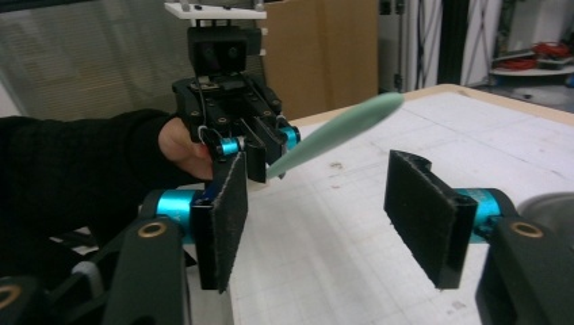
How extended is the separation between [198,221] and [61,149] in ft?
1.141

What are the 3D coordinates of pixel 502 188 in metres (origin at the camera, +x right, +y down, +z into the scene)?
(0.238, 0.030, 0.322)

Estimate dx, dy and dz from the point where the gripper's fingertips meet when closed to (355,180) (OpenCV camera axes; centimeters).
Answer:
(8.0, 1.8, 27.0)

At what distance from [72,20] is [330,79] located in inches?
60.93

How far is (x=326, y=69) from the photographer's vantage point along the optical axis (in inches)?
70.77

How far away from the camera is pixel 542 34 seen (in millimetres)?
2531

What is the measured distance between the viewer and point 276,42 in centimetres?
162.6

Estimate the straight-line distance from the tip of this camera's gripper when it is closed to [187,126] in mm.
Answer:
128

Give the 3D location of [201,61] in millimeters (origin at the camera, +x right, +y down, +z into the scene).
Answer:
(-67, -79, 230)

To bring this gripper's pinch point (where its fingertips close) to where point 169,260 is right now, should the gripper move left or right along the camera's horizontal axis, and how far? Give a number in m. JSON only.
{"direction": "left", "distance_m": 0.030}

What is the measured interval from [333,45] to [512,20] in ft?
6.795

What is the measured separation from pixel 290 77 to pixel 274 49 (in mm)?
187

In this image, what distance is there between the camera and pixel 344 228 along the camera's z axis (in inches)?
12.10

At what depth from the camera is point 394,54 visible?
214.2 cm

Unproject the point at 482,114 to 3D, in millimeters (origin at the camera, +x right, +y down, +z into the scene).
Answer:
(335, -81, 500)

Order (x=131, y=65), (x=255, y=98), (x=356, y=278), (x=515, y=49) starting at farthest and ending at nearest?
(x=515, y=49) → (x=131, y=65) → (x=356, y=278) → (x=255, y=98)

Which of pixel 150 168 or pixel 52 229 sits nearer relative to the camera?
pixel 150 168

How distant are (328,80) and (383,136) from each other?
142.1 cm

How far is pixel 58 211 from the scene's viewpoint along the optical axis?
1.094 feet

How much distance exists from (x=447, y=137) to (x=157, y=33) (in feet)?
6.365

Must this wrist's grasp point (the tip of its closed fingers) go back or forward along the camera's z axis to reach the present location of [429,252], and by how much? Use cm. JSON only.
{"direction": "back", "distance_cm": 3.7}

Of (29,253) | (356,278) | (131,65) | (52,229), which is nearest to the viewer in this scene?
(356,278)

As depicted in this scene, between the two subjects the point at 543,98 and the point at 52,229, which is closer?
the point at 52,229

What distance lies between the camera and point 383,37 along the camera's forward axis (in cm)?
219.8

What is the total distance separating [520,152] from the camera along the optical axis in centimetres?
38.0

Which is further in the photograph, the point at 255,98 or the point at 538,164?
the point at 538,164

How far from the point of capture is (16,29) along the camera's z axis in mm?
1615
